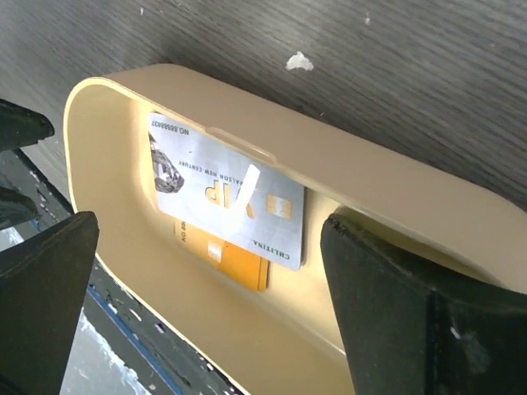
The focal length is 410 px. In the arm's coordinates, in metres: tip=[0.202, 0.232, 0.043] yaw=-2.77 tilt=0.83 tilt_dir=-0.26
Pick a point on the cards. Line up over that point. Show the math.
Cards: at (206, 248)
Going straight down, the gripper lands at: (252, 194)
Offset right in the image ~ -0.029 m
Offset up in the image ~ -0.041 m
Image right, in the arm's axes = (cos(yaw), sin(yaw)) = (cos(-2.77), sin(-2.77)) = (-0.932, -0.363)
Image up, in the arm's axes = (-sin(yaw), cos(yaw)) = (0.363, -0.932)
Move = offset right * image right + offset up * image up = -0.029 * (-0.932, -0.363) + (-0.041) * (0.363, -0.932) = (0.012, 0.049) m
Target = tip + move = (0.202, 0.232) + (0.012, 0.049) = (0.214, 0.281) m
Length of the move = sqrt(0.012**2 + 0.049**2) = 0.050 m
Lined up already (within 0.02 m)? 0.050 >= 0.02, so no
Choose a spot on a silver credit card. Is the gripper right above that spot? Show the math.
Silver credit card: at (225, 188)
Going straight down, the gripper lands at: (252, 194)
Offset right in the image ~ -0.013 m
Offset up in the image ~ -0.001 m
Image right, in the arm's axes = (cos(yaw), sin(yaw)) = (cos(-2.77), sin(-2.77)) = (-0.932, -0.363)
Image up, in the arm's axes = (-sin(yaw), cos(yaw)) = (0.363, -0.932)
Move = offset right * image right + offset up * image up = -0.013 * (-0.932, -0.363) + (-0.001) * (0.363, -0.932) = (0.012, 0.006) m
Target = tip + move = (0.202, 0.232) + (0.012, 0.006) = (0.214, 0.238) m
Length of the move = sqrt(0.012**2 + 0.006**2) = 0.013 m
Lined up (within 0.02 m)? 0.013 < 0.02, so yes
